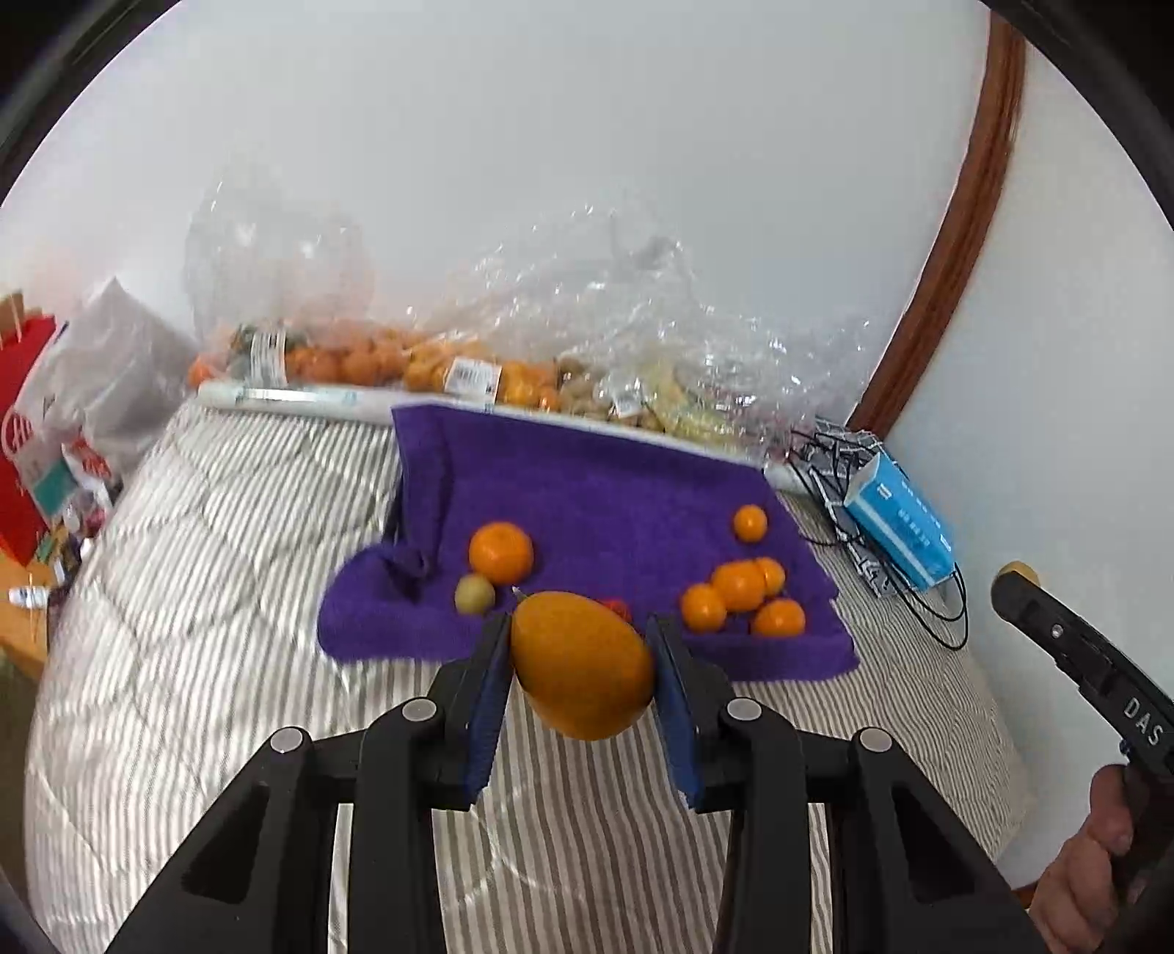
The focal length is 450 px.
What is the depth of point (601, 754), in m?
0.228
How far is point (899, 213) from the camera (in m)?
0.428
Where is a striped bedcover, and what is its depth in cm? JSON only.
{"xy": [548, 833], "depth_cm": 18.7}
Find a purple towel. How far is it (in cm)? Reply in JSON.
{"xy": [621, 518], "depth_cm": 37.3}
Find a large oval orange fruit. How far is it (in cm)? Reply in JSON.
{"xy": [580, 664], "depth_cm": 9.8}
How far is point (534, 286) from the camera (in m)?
0.413
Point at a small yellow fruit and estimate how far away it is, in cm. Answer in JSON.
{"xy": [475, 594], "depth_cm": 25.6}
